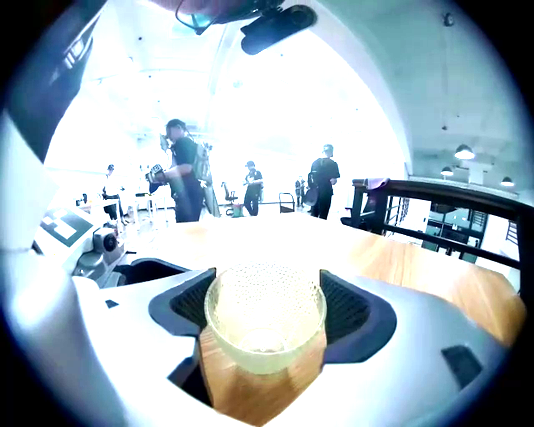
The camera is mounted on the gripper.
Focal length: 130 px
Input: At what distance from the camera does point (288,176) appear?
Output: Roughly 6.45 m.
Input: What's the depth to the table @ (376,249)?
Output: Looks like 0.35 m.
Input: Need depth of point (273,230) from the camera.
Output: Somewhere near 0.56 m.
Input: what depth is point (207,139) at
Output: Somewhere near 4.91 m.
